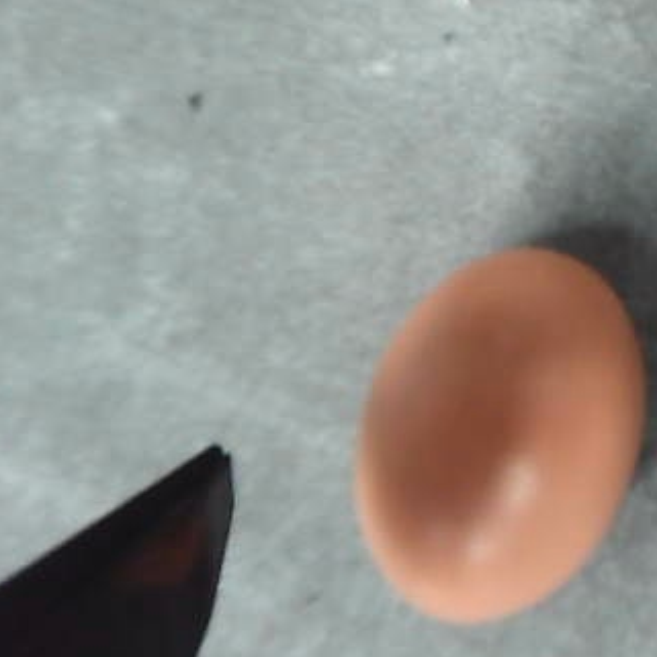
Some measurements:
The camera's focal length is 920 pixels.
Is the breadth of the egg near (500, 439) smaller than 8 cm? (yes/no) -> Yes
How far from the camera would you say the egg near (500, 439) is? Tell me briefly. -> I'd estimate 13.3 cm.
